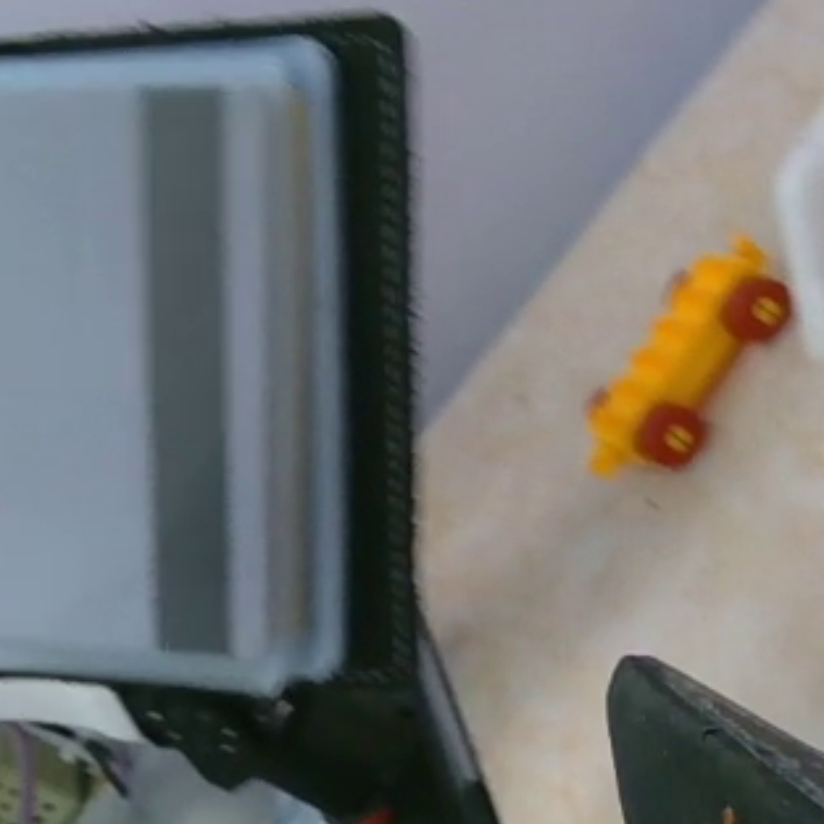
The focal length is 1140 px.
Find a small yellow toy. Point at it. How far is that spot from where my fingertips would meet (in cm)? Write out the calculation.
Where the fingertips would meet: at (283, 681), depth ≈ 14.9 cm
Small yellow toy: at (727, 311), depth ≈ 48.1 cm
Ahead = object depth − fingertip depth = 48.1 − 14.9 = 33.2 cm
Right of the fingertips ≈ 17.9 cm
Down from the fingertips ≈ -11.0 cm
Distance = √(ahead² + right² + down²) = √(33.2² + 17.9² + (-11.0)²) = 39.3 cm
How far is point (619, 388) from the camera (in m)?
0.504
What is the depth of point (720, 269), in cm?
49.1
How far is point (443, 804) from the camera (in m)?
0.496
